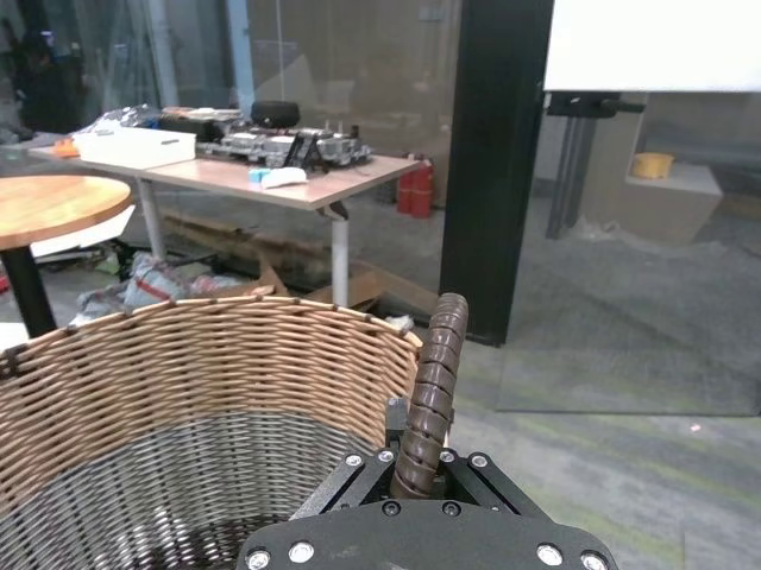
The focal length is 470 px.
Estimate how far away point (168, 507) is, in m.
0.397
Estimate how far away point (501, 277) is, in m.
1.800
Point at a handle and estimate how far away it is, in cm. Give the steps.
Position in the image: (429, 416)
Endpoints: (413, 392), (451, 401)
Apparent size = √((451 − 413)² + (401 − 392)²) = 39 px
Real size ≈ 1.2 cm
Depth = focal length × real size / apparent size = 470 × 1.2 / 39 = 14.5 cm
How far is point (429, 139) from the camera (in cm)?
180.8
